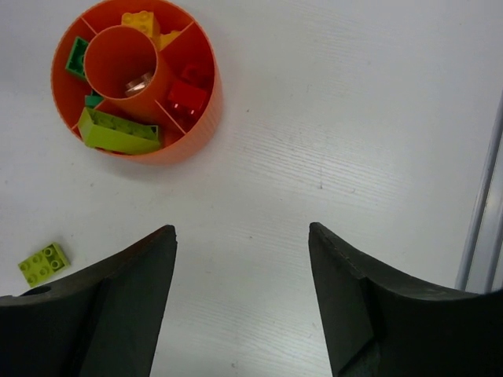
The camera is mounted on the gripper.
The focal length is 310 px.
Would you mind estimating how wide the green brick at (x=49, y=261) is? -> Approximately 3.0 centimeters
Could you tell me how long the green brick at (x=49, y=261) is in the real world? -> Approximately 4.9 centimeters
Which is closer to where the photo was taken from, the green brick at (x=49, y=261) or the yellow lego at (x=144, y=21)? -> The yellow lego
